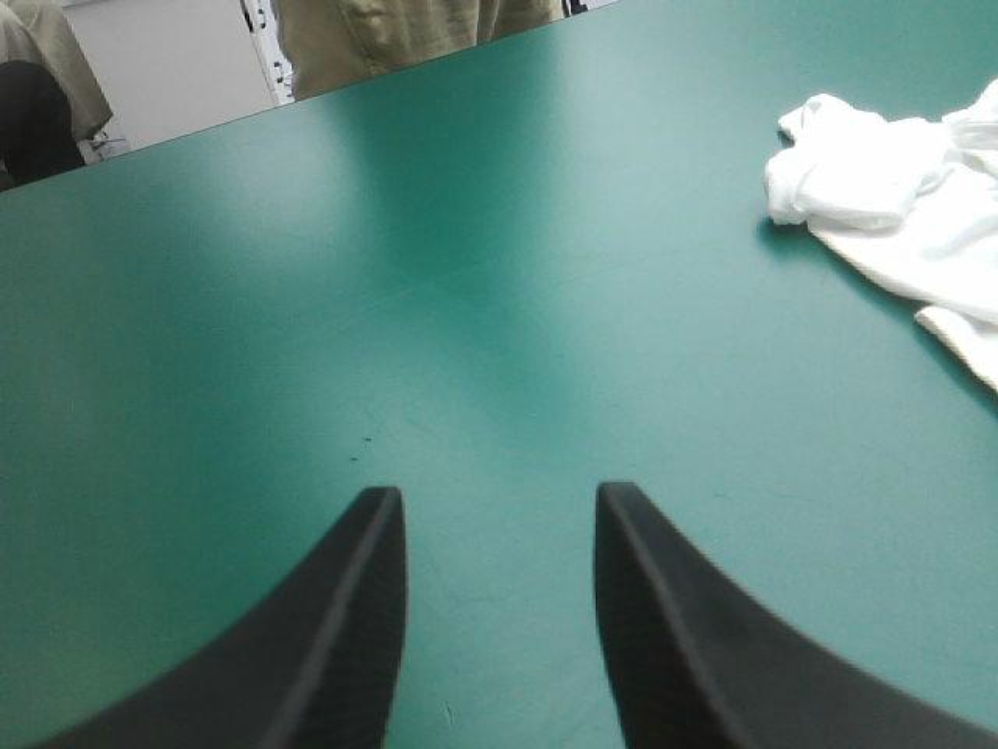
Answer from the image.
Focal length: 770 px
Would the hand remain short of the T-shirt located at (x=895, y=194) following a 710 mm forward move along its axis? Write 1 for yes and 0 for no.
0

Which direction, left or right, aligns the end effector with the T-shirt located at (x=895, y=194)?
right

